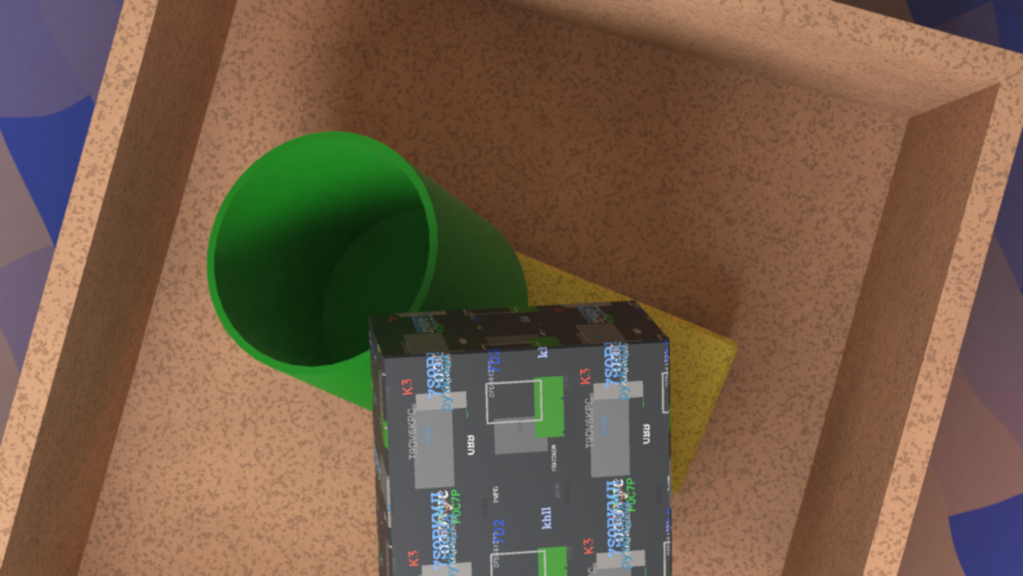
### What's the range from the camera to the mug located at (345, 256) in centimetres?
88.1

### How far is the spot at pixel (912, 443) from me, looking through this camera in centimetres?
73.1

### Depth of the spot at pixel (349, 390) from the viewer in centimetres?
79.4

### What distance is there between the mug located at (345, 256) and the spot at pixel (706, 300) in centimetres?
14.9

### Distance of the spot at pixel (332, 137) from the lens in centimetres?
78.3

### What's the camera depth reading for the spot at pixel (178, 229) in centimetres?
89.7

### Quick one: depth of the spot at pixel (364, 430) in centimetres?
89.8

